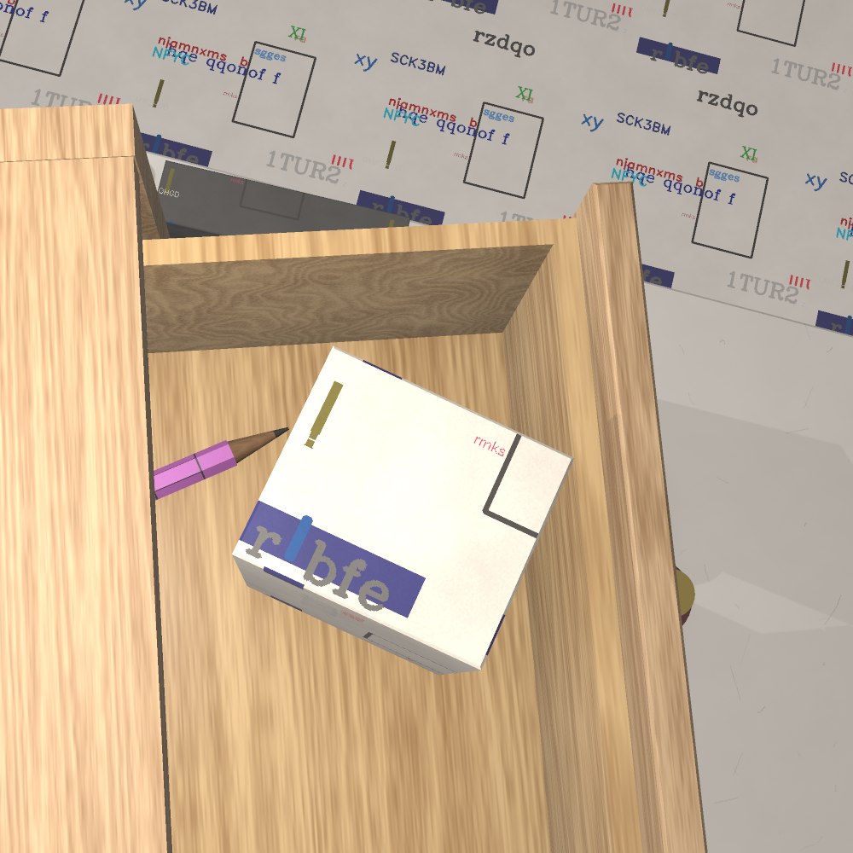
Prompt: I'd like to know the distance between the box at <400, 516> and point <492, 70>. Tell me briefly.
Response: Roughly 1709 mm.

Prompt: What's the range from the camera to point <144, 325>? Answer in a sentence.
Response: I'd say 390 mm.

Prompt: What is the direct line distance between point <634, 748> and point <88, 650>? Tell me briefly.
Response: Roughly 157 mm in a straight line.

Prompt: Point <530, 337> or the box at <400, 516>: which one is farther away from the camera? Answer in a sentence.
Response: My answer is point <530, 337>.

Prompt: What's the z-distance of point <207, 458> from the camera? Answer in a sentence.
Response: Its depth is about 521 mm.

Prompt: Give the 3D distance separating point <207, 458> and point <530, 337>. Answer in a sentence.
Response: That's roughly 126 mm.

Prompt: Less than 4000 mm from the camera: is that where point <595, 17> is? Write 1 for yes and 0 for no.
Response: 1

